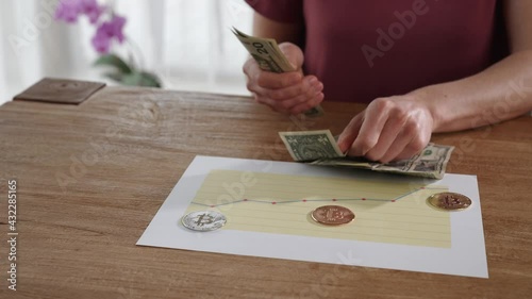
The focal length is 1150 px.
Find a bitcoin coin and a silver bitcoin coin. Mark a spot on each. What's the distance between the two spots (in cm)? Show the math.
Bitcoin coin: at (449, 201), depth ~ 105.2 cm
Silver bitcoin coin: at (203, 220), depth ~ 101.5 cm
Difference in the image plane ~ 22.3 cm
Depth difference = 105.2 - 101.5 = 3.7 cm
Straight-line distance = sqrt(difference in the image plane**2 + depth difference**2) = sqrt(22.3**2 + 3.7**2) = 22.6 cm
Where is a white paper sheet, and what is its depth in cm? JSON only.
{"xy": [322, 249], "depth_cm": 96.6}
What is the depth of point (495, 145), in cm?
119.5
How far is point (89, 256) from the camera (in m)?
0.96
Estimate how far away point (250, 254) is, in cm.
96.0
